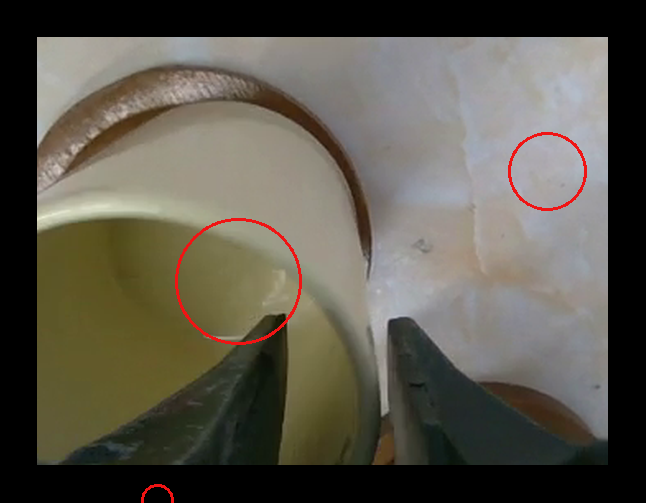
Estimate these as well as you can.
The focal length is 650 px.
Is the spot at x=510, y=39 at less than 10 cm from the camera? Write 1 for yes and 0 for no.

0

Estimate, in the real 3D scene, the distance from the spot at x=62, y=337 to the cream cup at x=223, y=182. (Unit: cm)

7.2

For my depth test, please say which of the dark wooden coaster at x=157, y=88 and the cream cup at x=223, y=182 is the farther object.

dark wooden coaster

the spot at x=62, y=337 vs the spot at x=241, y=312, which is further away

spot at x=241, y=312

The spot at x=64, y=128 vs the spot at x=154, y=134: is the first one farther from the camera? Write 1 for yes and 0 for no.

1

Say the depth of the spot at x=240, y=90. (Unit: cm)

19.0

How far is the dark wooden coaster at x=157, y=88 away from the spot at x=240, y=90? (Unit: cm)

2.4

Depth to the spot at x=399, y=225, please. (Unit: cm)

21.3

